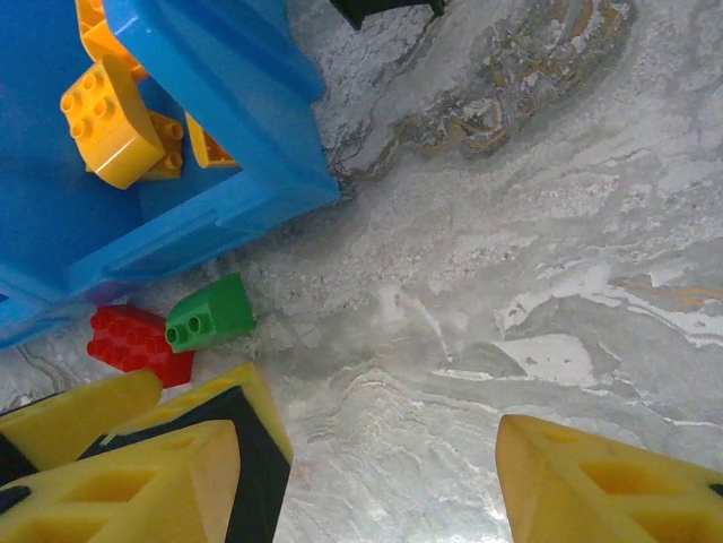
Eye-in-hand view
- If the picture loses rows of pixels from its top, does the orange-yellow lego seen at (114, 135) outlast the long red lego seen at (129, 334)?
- No
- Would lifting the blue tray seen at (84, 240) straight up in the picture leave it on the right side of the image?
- No
